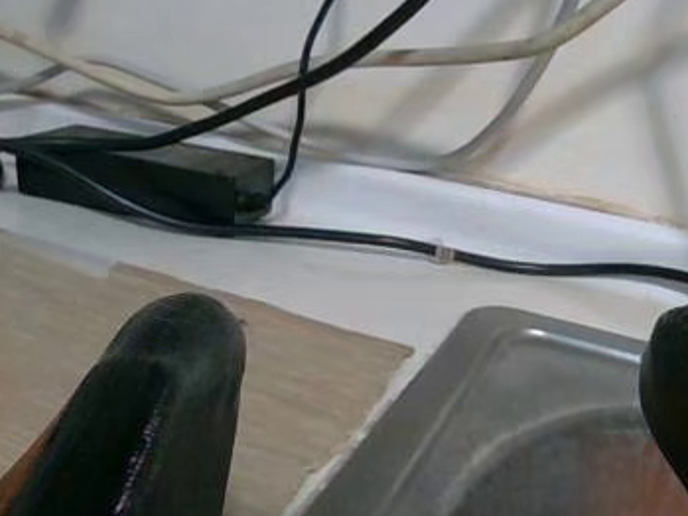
Looking at pixel (x=470, y=408) and pixel (x=328, y=199), the camera sits closer to pixel (x=470, y=408).
The range from the camera to pixel (x=568, y=156) is forty centimetres.
The depth of pixel (x=14, y=115) exceeds that of pixel (x=470, y=420) by twenty-four centimetres.
The distance from the camera to pixel (x=395, y=192) is forty-three centimetres.
From the viewpoint of this photo, pixel (x=412, y=156) is forty-three centimetres away.
